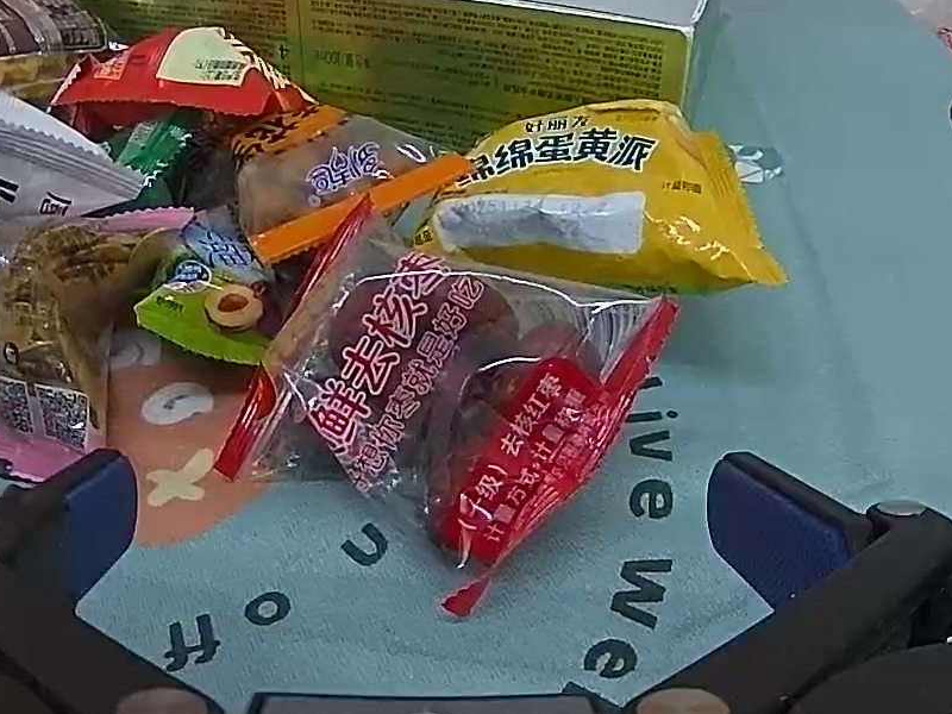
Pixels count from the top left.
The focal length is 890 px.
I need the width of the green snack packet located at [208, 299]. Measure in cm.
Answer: 2.9
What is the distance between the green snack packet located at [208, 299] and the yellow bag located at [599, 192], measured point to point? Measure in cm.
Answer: 10.3
